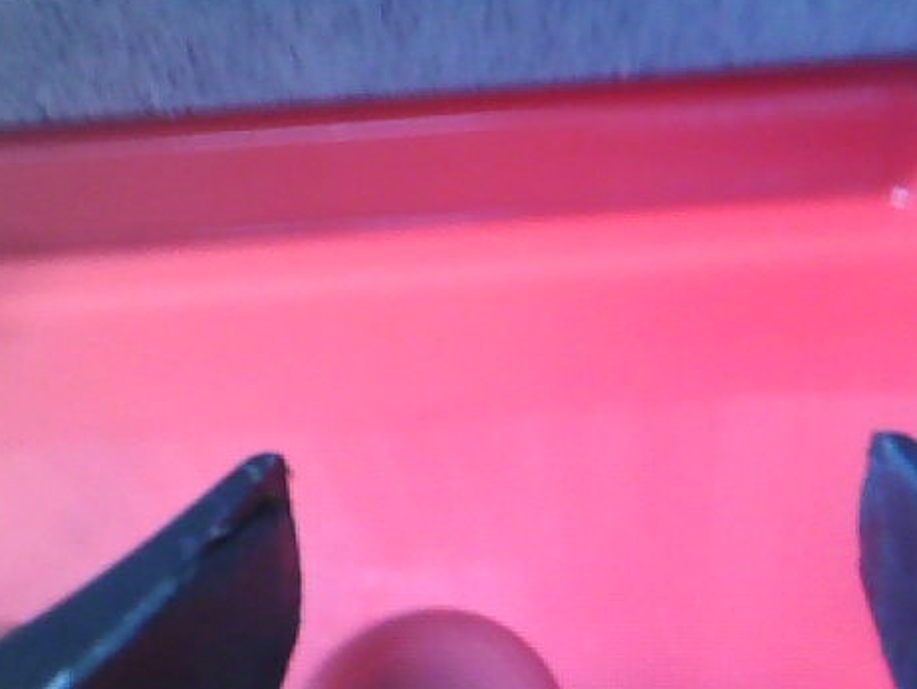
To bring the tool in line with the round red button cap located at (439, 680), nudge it left.
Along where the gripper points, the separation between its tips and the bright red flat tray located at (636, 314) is 13.4 cm.
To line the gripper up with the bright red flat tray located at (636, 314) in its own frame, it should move 1.3 cm right and 3.4 cm down.
